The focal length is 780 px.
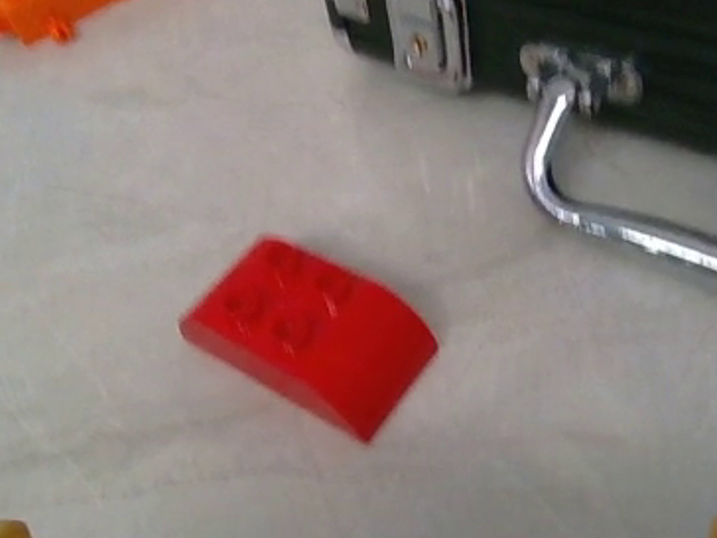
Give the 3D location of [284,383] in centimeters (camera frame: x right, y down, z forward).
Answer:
(-1.8, 2.8, 18.8)

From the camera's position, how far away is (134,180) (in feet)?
0.869

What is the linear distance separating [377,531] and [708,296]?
100 millimetres

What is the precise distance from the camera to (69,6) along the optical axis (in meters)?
0.339

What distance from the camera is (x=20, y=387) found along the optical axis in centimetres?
21.6

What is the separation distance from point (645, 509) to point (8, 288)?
193mm

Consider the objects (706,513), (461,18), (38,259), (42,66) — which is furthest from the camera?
(42,66)

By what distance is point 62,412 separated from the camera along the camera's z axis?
0.207 m

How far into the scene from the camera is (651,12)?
19.1 centimetres

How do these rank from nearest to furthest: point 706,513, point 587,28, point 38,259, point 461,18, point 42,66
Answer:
point 706,513
point 587,28
point 461,18
point 38,259
point 42,66

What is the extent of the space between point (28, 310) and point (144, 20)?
0.157 metres

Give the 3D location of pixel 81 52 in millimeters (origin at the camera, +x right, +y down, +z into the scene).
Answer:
(-118, -92, 328)

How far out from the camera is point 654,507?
0.530 ft

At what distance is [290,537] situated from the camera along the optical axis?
173mm

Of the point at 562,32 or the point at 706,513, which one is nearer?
the point at 706,513

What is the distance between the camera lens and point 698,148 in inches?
8.31

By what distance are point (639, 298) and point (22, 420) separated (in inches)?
6.52

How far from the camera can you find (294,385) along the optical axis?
185 millimetres

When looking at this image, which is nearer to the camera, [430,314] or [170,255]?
[430,314]

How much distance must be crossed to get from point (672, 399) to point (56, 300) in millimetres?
175

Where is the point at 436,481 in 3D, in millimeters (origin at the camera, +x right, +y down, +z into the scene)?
(18, 48, 175)

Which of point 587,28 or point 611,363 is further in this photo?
point 587,28

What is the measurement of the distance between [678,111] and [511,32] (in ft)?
0.169
